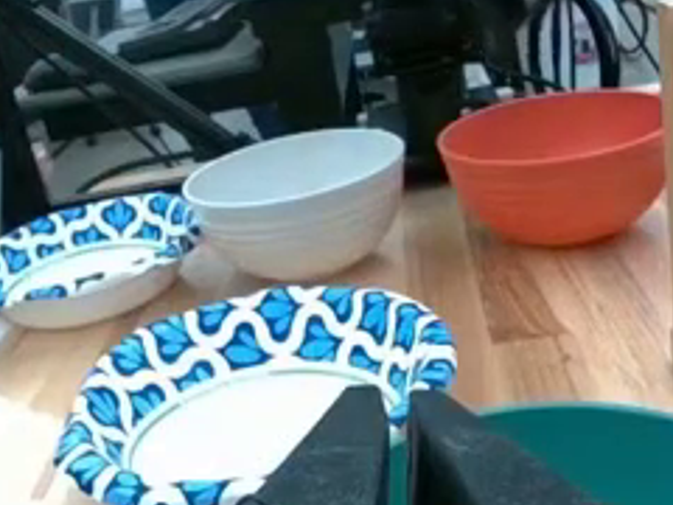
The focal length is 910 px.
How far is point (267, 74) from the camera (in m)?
1.151
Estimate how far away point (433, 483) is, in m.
0.086
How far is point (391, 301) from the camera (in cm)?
45.3
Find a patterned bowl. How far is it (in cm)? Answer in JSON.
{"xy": [208, 391], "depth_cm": 46.8}
